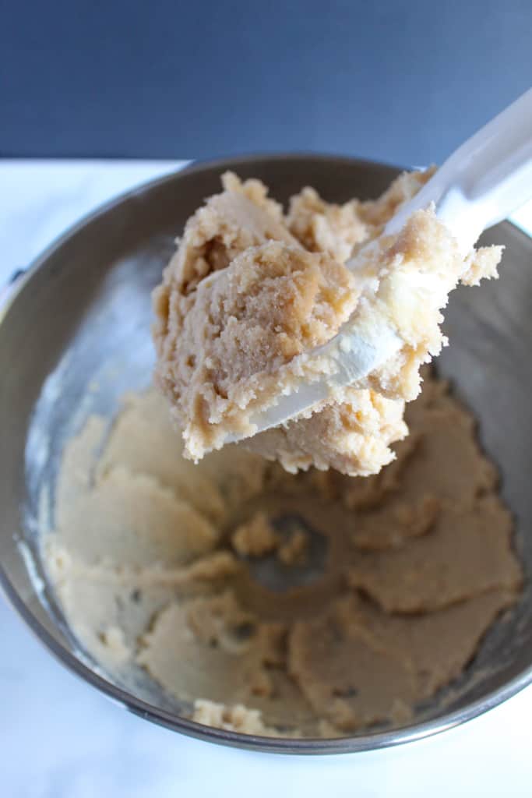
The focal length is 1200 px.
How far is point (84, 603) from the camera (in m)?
0.407
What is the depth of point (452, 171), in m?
0.324
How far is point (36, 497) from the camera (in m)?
0.415
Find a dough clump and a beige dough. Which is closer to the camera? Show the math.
Dough clump: pixel (299, 308), depth ≈ 32.1 cm
Beige dough: pixel (237, 521), depth ≈ 46.0 cm
Depths: 32.1 < 46.0
Closer to the camera: dough clump
